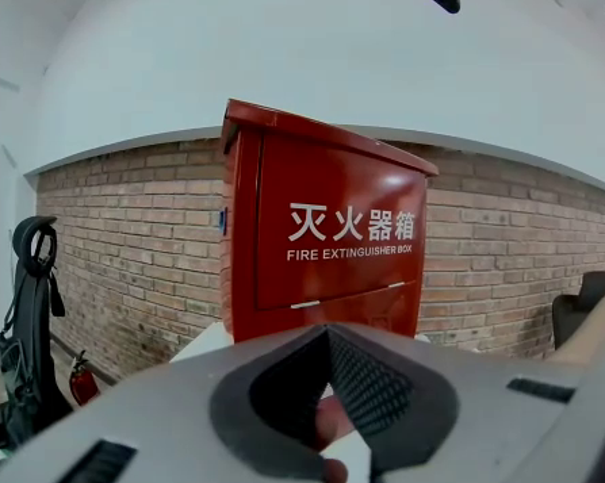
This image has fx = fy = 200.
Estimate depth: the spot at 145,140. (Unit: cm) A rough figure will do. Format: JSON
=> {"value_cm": 61}
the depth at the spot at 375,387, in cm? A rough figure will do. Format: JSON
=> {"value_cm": 7}
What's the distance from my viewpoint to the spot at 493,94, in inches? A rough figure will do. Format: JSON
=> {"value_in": 16}
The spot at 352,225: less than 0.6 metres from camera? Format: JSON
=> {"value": true}
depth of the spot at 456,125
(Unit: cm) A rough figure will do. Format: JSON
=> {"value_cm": 45}
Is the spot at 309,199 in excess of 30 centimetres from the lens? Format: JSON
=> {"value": false}
